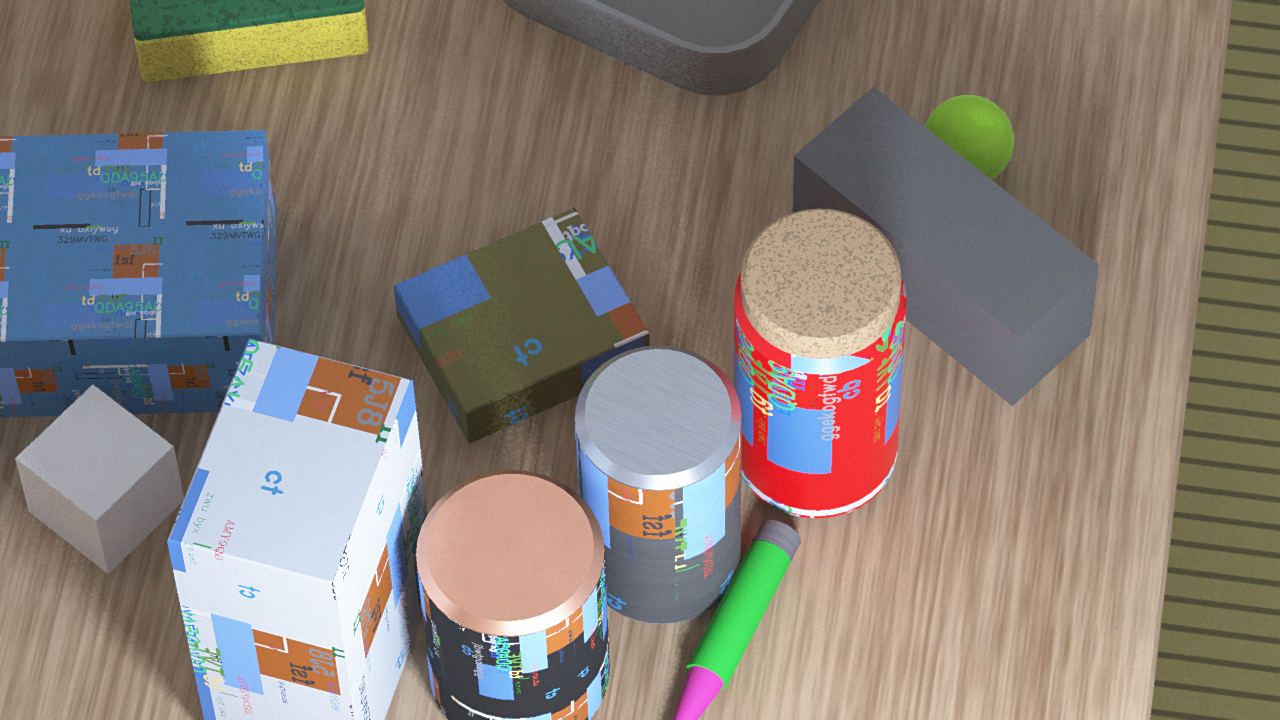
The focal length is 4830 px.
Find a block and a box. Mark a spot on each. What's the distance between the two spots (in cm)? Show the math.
Block: pixel (954, 244), depth ≈ 202.5 cm
Box: pixel (518, 323), depth ≈ 204.3 cm
Gap in the image plane ≈ 18.6 cm
Depth gap = 204.3 - 202.5 = 1.8 cm
Distance = √(gap in the image plane² + depth gap²) = √(18.6² + 1.8²) = 18.7 cm
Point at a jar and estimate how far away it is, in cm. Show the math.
Location: (819, 362)
Opposite edges: (734, 363), (902, 363)
Apparent span = 902 - 734 = 168 px
True span ≈ 6.8 cm
Depth = focal length · true span / apparent span = 4830 · 6.8 / 168 = 195.5 cm
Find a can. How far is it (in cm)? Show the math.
Location: (662, 480)
Opposite edges: (578, 485), (740, 485)
Apparent span = 740 - 578 = 162 px
True span ≈ 6.5 cm
Depth = focal length · true span / apparent span = 4830 · 6.5 / 162 = 193.8 cm
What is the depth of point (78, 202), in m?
2.03
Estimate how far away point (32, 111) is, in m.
2.13
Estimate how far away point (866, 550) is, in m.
2.02
